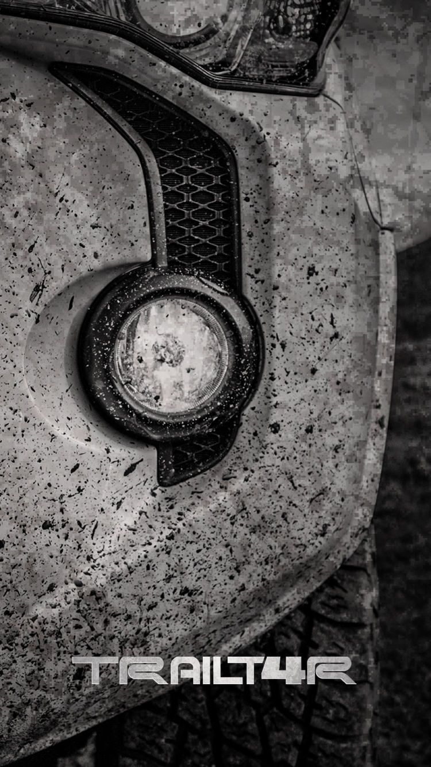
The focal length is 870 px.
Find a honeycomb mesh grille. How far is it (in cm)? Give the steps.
Location: (181, 174)
Endpoints: (104, 70), (238, 286)
Size in the image = sqrt((238 - 104)**2 + (286 - 70)**2) = 254 px
Real size ~ 20.0 cm
Depth = focal length * real size / size in the image = 870 * 20.0 / 254 = 68.5 cm
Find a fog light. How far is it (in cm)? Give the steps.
Location: (169, 353)
Endpoints: (80, 337), (259, 372)
Size in the image = sqrt((259 - 80)**2 + (372 - 337)**2) = 182 px
Real size ~ 14.3 cm
Depth = focal length * real size / size in the image = 870 * 14.3 / 182 = 68.4 cm
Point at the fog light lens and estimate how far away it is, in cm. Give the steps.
Location: (170, 356)
Endpoints: (139, 408), (199, 305)
Size in the image = sqrt((199 - 139)**2 + (408 - 305)**2) = 119 px
Real size ~ 9.3 cm
Depth = focal length * real size / size in the image = 870 * 9.3 / 119 = 68.0 cm
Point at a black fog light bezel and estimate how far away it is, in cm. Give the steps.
Location: (115, 321)
Endpoints: (78, 342), (259, 363)
Size in the image = sqrt((259 - 78)**2 + (363 - 342)**2) = 182 px
Real size ~ 14.2 cm
Depth = focal length * real size / size in the image = 870 * 14.2 / 182 = 67.9 cm
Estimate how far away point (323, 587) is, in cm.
74.2
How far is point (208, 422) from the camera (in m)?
0.680
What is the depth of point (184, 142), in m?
0.681
